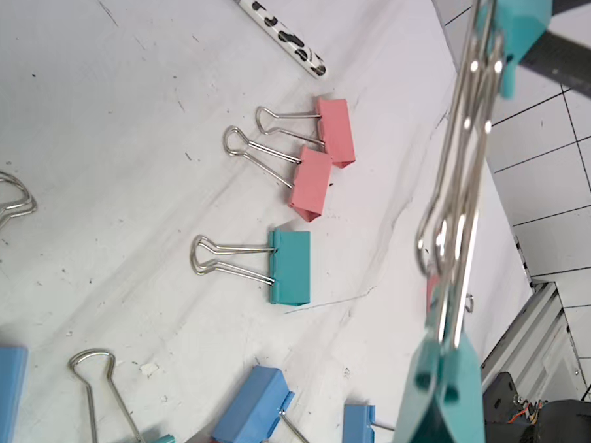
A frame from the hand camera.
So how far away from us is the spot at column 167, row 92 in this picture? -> about 0.309 meters
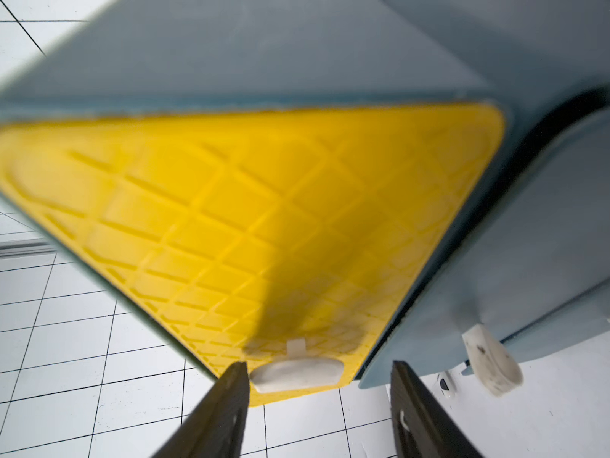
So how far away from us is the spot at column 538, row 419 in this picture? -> about 0.194 meters
